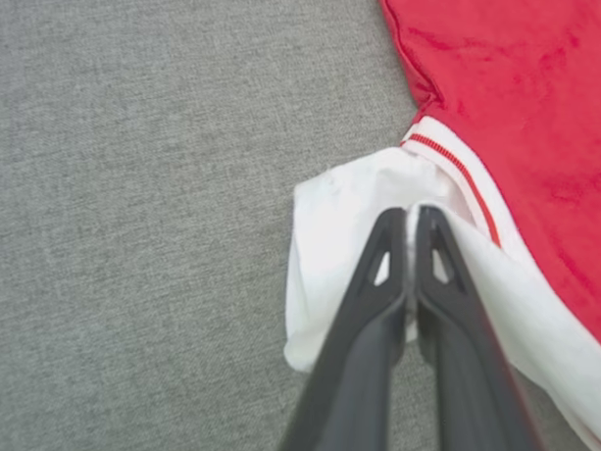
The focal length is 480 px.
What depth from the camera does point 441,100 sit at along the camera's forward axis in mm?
173

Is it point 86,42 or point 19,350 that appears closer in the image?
point 19,350

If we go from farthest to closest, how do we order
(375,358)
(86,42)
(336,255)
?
1. (86,42)
2. (336,255)
3. (375,358)

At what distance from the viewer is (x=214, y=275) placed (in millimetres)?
167

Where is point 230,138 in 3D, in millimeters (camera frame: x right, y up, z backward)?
(-25, 32, -178)

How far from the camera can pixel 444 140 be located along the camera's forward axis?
16.0 cm

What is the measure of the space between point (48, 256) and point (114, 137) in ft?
0.144

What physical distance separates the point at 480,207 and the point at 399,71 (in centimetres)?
6.9

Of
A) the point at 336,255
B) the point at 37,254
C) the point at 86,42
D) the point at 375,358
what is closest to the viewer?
the point at 375,358

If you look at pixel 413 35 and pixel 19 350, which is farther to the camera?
pixel 413 35

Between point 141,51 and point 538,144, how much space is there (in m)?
0.156

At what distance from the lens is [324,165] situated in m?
0.177

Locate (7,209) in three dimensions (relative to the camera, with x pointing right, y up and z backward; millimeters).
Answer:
(-93, 6, -171)

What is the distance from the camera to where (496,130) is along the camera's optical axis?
0.175 metres

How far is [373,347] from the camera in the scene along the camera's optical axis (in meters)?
0.071

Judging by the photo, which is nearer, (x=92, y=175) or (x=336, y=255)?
(x=336, y=255)

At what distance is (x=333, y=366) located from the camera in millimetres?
69

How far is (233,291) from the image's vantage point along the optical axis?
6.55 inches

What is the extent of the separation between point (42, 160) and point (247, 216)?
0.070 meters

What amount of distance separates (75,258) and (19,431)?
5.2 cm

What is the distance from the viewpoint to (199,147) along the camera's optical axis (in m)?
0.177

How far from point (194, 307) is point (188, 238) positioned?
0.023 metres

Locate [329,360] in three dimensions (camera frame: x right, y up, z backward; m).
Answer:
(0.004, -0.019, -0.070)
